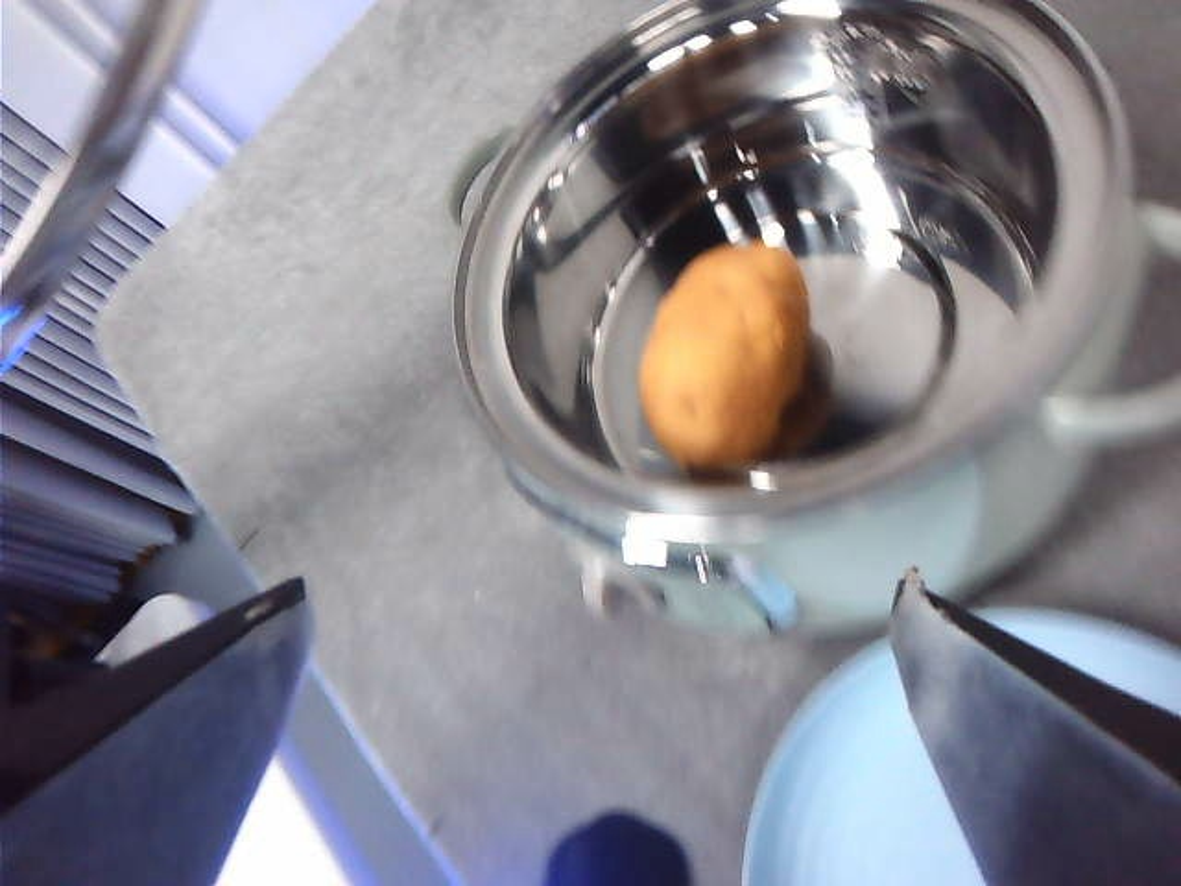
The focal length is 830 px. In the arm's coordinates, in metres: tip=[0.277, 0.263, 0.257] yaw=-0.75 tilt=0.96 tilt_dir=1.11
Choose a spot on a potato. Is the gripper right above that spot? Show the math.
Potato: at (726, 357)
Spot straight below the gripper: (820, 797)
Error right in the picture ~ -0.003 m
Error up in the picture ~ 0.141 m
Picture right, in the arm's axes = (cos(yaw), sin(yaw)) = (cos(-0.75), sin(-0.75)) = (0.732, -0.682)
Picture up, in the arm's axes = (-sin(yaw), cos(yaw)) = (0.682, 0.732)
Move = error right * picture right + error up * picture up = -0.003 * (0.732, -0.682) + 0.141 * (0.682, 0.732) = (0.094, 0.105) m
Target = tip + move = (0.277, 0.263) + (0.094, 0.105) = (0.371, 0.368) m
Distance to move = sqrt(0.094**2 + 0.105**2) = 0.141 m
Lined up (within 0.02 m)? 0.141 >= 0.02, so no
